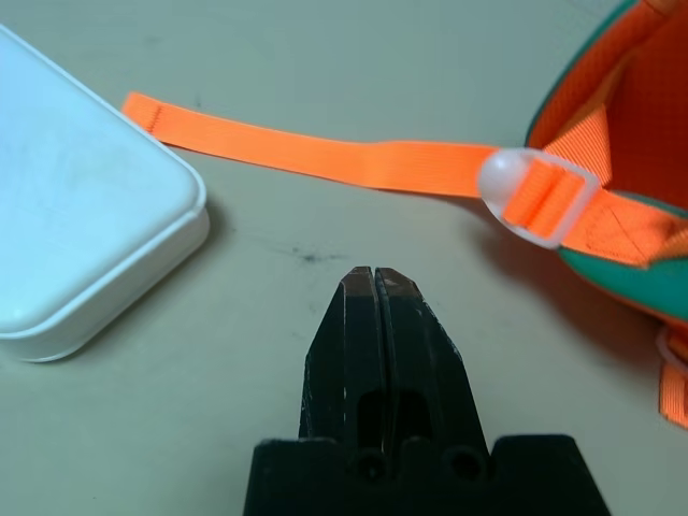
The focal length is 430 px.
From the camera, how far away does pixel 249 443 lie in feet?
0.467

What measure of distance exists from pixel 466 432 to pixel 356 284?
4.6 centimetres

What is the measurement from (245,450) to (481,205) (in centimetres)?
16.3

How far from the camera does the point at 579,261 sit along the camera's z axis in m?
0.158

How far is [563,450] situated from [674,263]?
0.108 m

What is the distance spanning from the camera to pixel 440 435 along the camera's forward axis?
7.0cm

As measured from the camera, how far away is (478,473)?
0.204ft

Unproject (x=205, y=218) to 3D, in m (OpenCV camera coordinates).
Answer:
(-0.053, -0.016, 0.170)

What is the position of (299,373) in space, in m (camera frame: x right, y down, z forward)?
(-0.015, 0.044, 0.159)

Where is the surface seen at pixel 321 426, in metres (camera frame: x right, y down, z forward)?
(-0.003, 0.029, 0.072)

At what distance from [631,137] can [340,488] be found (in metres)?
0.178

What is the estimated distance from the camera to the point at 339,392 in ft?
0.258

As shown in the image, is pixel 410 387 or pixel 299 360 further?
pixel 299 360

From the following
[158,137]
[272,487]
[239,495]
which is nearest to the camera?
[272,487]

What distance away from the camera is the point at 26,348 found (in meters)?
0.138

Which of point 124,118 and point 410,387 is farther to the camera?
point 124,118

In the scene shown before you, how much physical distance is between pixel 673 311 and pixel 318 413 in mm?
135

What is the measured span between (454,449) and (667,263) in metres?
0.120

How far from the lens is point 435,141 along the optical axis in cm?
24.1

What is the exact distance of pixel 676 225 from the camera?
0.143 m

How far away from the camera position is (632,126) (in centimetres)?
16.6

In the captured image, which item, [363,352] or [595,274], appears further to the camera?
[595,274]

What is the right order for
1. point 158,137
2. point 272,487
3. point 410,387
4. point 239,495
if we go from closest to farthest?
point 272,487, point 410,387, point 239,495, point 158,137
